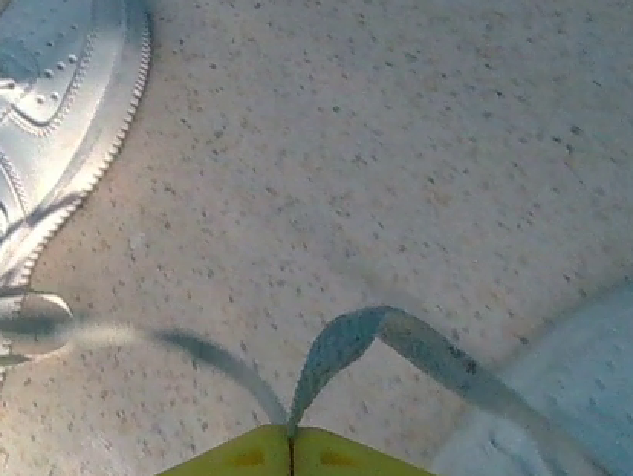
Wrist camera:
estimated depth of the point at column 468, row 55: 28.9 centimetres
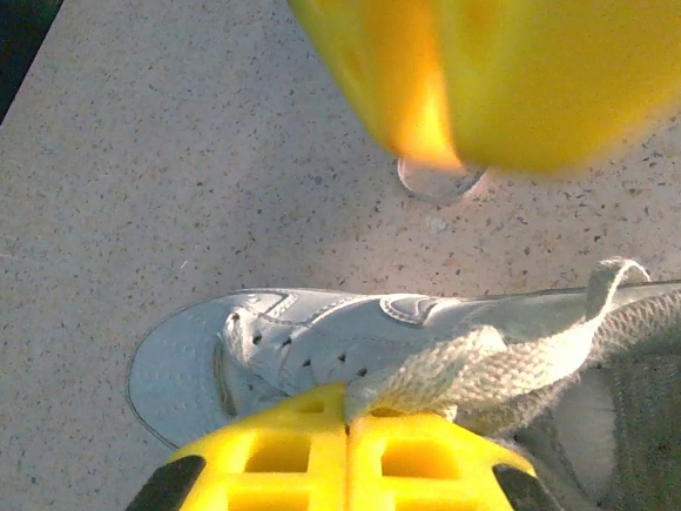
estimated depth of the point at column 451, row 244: 20.6 centimetres
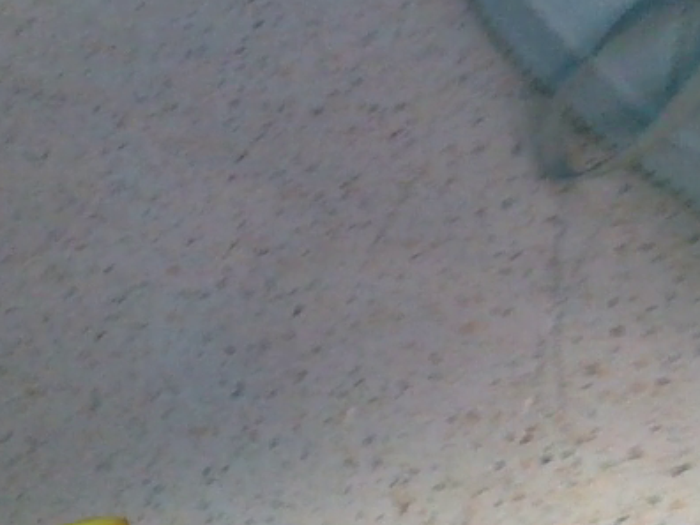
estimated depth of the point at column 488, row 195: 23.4 centimetres
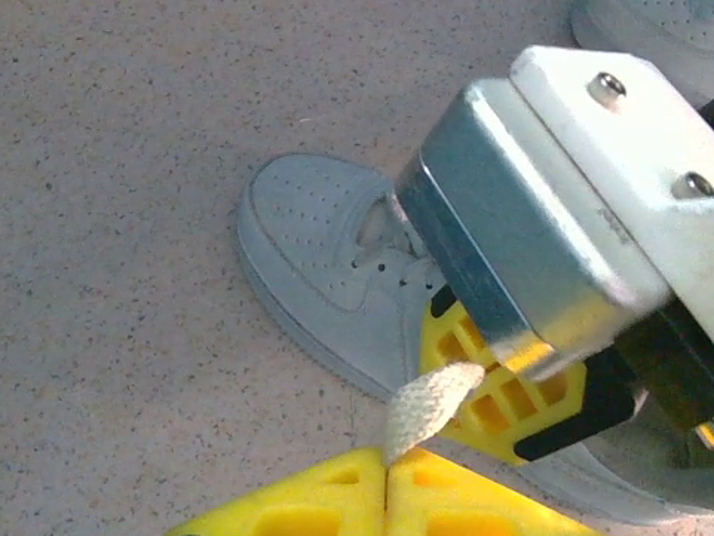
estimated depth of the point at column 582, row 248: 7.2 centimetres
